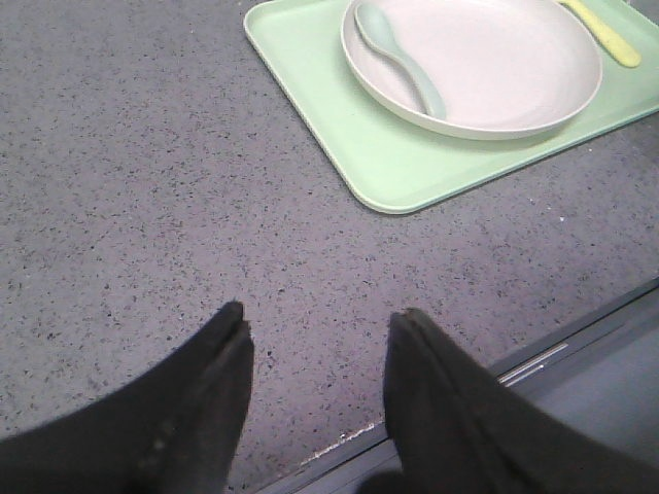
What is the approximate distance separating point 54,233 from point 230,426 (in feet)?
0.953

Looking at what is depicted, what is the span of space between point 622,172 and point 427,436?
0.377 m

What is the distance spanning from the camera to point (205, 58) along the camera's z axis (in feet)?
1.469

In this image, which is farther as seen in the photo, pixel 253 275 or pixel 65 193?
pixel 65 193

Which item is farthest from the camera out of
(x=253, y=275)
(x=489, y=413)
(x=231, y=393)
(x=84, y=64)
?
(x=84, y=64)

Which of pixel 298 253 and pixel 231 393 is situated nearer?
pixel 231 393

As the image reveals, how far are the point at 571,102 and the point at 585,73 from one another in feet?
0.119

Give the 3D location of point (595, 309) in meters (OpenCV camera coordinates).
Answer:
(0.170, 0.055, 0.327)

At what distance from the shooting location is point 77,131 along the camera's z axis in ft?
1.277

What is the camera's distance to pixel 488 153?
39.6 centimetres

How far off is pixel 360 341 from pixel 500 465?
0.790 feet

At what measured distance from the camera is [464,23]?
49.2 centimetres

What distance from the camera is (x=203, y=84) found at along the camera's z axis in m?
0.427

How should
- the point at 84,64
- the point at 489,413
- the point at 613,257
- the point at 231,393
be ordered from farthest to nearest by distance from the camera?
the point at 84,64 → the point at 613,257 → the point at 231,393 → the point at 489,413

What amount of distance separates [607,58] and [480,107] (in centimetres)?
15.5

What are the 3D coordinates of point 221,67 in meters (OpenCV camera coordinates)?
(-0.094, -0.137, 0.442)

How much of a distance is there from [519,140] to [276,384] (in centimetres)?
26.9

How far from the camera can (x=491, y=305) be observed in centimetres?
32.4

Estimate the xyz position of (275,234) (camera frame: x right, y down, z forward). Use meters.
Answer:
(-0.038, 0.007, 0.346)

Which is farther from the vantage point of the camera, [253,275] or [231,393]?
[253,275]

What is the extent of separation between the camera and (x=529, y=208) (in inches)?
14.61

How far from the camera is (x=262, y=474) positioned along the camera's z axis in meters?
0.260

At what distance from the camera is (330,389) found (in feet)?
0.942
